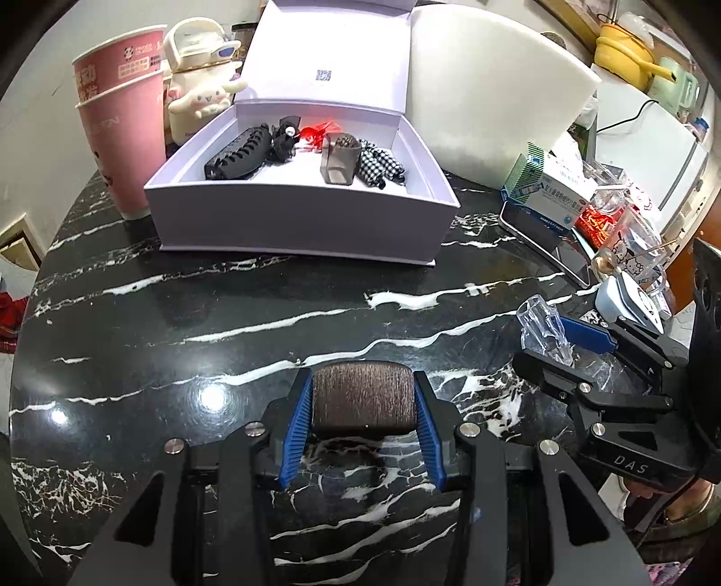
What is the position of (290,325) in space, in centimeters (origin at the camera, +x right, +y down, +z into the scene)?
(-4.1, 1.2, 16.4)

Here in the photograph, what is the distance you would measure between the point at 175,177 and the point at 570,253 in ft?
1.460

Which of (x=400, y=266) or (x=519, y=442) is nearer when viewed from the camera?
(x=519, y=442)

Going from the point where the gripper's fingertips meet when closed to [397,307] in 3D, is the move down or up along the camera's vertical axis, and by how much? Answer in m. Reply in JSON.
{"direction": "up", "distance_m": 0.033}

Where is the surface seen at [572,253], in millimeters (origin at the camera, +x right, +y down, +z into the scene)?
(286, -70, 286)

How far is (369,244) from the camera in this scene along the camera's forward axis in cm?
19.6

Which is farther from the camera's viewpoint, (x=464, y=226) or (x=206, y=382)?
(x=464, y=226)

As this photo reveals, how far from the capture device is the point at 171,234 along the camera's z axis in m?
0.168

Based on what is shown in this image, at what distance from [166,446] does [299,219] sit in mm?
151

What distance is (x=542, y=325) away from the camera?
0.531ft

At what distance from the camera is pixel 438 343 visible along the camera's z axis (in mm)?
174

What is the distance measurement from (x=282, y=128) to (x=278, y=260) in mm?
179

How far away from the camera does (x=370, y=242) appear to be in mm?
194

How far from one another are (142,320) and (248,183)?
114mm

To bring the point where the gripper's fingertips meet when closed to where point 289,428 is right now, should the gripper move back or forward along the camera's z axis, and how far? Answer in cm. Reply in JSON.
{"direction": "back", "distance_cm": 5.1}

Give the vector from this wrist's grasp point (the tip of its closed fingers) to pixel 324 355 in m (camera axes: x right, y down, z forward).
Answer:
(-0.020, -0.006, 0.026)

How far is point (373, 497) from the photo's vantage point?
4.49 inches

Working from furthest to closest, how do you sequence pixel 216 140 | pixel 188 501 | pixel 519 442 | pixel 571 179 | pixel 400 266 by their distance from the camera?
pixel 571 179 > pixel 216 140 > pixel 400 266 > pixel 519 442 > pixel 188 501

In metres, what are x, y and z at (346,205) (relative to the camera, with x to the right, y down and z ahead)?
(-0.008, -0.063, 0.167)

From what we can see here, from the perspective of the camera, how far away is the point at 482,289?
0.213m

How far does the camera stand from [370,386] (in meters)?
0.096

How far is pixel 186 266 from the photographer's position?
0.174 m

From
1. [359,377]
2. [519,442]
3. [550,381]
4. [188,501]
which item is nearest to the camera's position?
[188,501]

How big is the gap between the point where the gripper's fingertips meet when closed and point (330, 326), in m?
0.047

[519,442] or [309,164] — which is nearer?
[519,442]

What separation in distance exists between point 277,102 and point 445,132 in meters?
0.221

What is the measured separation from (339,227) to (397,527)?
18.4 centimetres
